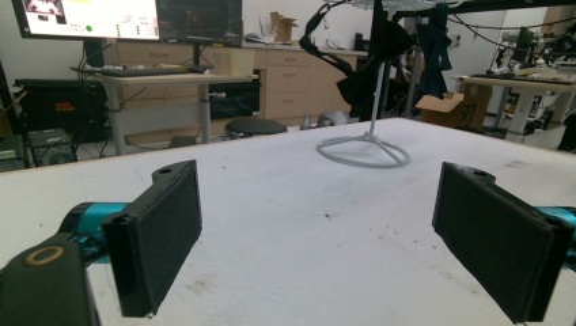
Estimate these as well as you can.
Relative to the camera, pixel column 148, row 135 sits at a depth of 8.1ft.
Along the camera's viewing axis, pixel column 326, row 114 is 8.7ft out.
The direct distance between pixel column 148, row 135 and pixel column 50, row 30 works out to 4.1ft.
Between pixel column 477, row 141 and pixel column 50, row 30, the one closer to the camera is pixel column 477, row 141.
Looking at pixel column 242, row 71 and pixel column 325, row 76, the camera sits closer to pixel column 242, row 71.
